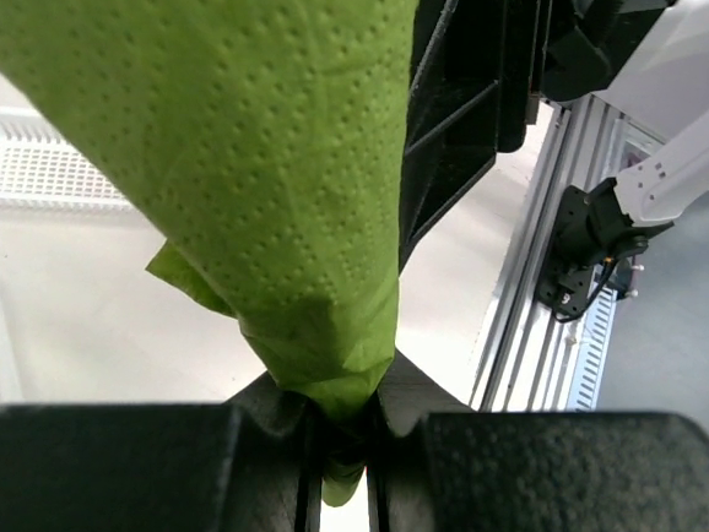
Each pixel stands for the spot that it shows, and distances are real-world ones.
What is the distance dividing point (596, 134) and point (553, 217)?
200mm

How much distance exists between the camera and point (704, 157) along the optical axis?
431 mm

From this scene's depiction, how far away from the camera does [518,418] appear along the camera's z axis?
34 millimetres

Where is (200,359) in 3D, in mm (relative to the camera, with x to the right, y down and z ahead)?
(-158, 95, 488)

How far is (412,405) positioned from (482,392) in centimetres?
52.2

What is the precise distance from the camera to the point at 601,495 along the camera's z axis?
0.031 m

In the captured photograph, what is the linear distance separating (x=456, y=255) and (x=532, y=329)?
0.133 metres

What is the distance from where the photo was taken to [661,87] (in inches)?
29.44

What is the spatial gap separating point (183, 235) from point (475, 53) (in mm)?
102

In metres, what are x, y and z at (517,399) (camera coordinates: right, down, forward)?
(0.191, 0.156, 0.571)

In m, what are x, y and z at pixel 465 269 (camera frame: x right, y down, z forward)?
(0.141, 0.003, 0.619)

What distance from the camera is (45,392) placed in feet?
1.443

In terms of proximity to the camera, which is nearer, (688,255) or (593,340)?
(593,340)

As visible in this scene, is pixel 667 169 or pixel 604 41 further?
pixel 667 169

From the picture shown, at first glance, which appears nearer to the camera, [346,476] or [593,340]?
[346,476]

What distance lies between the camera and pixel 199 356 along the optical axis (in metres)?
0.489

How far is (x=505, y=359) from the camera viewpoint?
0.586 m

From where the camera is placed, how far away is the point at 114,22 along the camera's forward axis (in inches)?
1.75

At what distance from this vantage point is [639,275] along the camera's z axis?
0.690 m

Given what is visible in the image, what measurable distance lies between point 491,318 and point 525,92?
494 mm

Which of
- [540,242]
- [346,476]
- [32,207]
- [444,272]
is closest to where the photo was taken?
[346,476]

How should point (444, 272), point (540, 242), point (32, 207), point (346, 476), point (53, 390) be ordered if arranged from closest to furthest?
point (346, 476), point (53, 390), point (32, 207), point (444, 272), point (540, 242)
